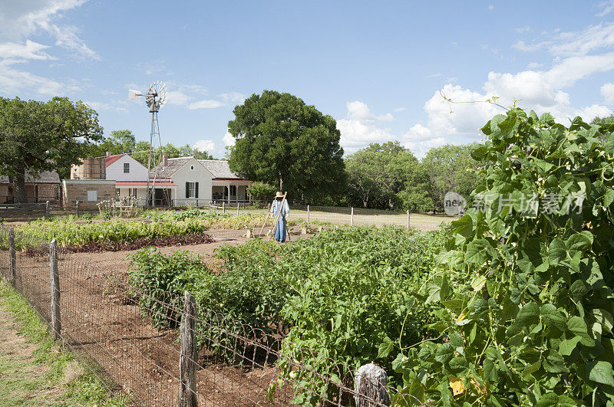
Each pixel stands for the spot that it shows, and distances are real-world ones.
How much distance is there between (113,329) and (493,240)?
5717 mm

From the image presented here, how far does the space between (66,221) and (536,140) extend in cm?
1681

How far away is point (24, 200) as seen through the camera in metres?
33.0

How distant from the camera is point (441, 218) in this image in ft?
108

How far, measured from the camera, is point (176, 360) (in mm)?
4984

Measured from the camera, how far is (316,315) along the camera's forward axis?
3.43m

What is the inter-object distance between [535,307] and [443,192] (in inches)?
1768

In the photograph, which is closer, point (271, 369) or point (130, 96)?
point (271, 369)

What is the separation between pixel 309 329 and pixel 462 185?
36658mm

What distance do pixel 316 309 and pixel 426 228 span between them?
1755cm

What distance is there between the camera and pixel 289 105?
39594 millimetres

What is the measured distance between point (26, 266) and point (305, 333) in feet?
30.8

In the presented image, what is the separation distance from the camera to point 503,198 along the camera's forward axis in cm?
159

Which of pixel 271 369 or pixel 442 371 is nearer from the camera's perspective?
pixel 442 371

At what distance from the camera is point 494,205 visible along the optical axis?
158 cm

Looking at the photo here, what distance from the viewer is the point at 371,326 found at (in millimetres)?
3492

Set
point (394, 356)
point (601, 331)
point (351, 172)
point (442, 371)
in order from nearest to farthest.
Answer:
point (601, 331)
point (442, 371)
point (394, 356)
point (351, 172)

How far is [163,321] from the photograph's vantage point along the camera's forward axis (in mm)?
5598

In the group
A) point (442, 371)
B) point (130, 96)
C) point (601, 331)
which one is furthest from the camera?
point (130, 96)

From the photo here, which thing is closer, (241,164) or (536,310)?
(536,310)

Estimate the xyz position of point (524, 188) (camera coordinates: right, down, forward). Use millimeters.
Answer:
(827, -58, 1587)

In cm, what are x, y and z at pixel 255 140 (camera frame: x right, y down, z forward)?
(-498, -606, 4016)

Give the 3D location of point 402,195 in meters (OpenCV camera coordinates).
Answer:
(10.16, -0.90, 44.38)
